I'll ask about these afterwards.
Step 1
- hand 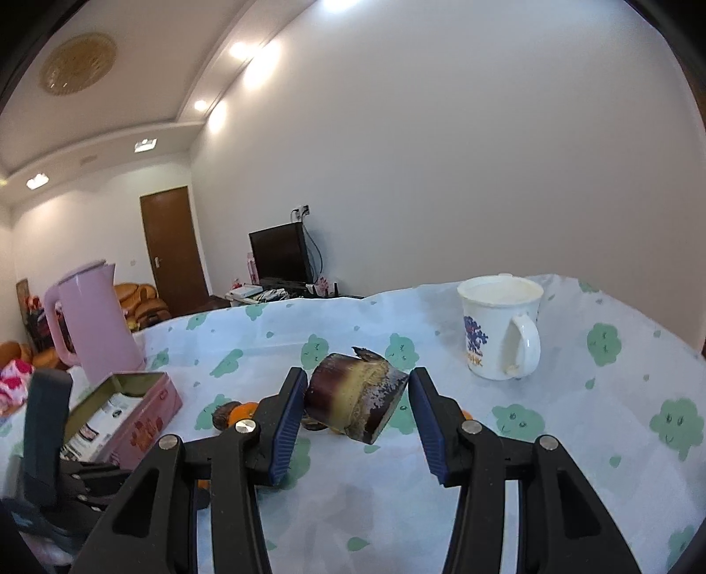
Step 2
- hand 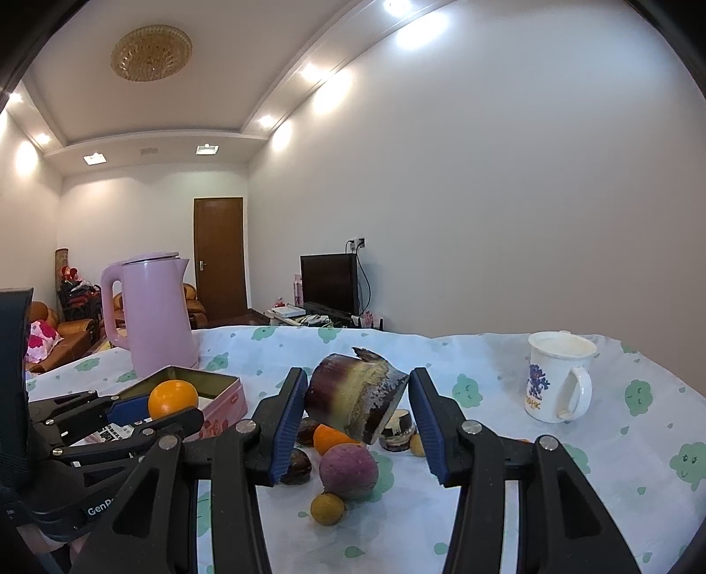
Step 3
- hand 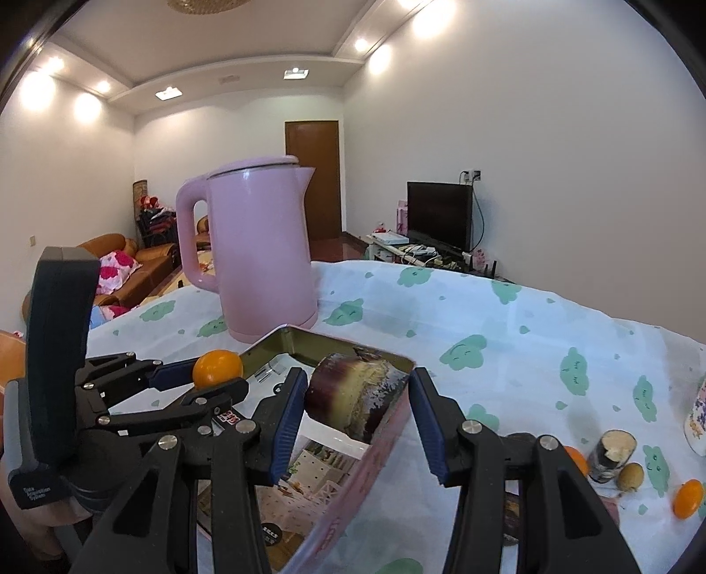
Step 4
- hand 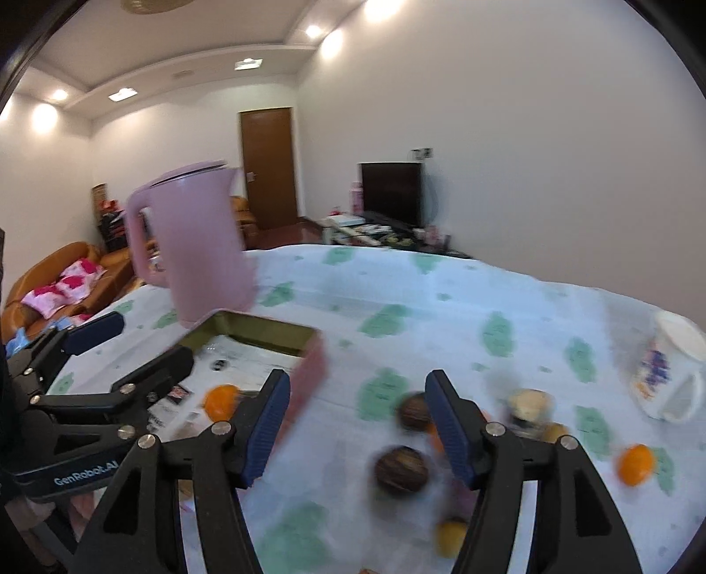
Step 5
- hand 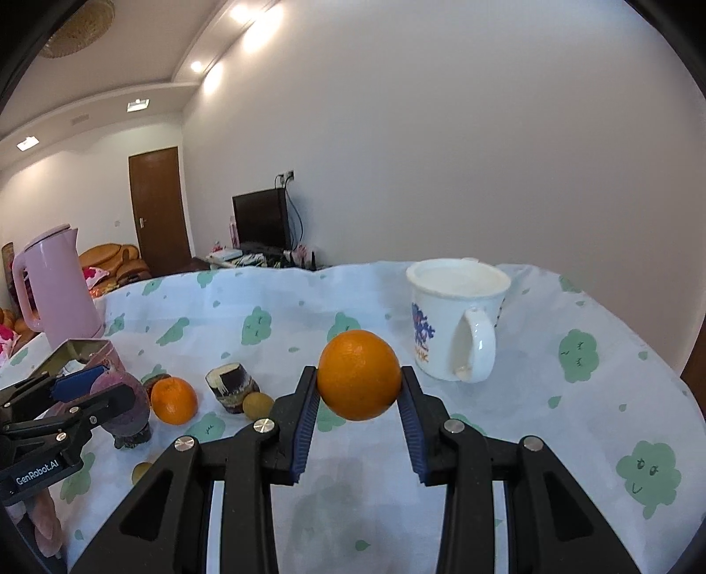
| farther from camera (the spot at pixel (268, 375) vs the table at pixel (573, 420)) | the spot at pixel (268, 375) |
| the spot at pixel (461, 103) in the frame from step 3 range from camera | 1.42 m |
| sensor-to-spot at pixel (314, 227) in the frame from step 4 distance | 3.72 m |
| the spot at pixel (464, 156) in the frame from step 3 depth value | 1.58 m |
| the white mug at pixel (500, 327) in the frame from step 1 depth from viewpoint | 0.24 m |
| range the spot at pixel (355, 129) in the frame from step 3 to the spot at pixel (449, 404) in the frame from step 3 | 4.09 m |
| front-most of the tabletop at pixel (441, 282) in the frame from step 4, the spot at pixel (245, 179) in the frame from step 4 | the tabletop at pixel (441, 282) in the frame from step 4 |
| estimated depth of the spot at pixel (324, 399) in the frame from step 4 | 0.24 m |
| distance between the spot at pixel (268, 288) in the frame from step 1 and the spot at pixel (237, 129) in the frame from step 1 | 1.74 m |
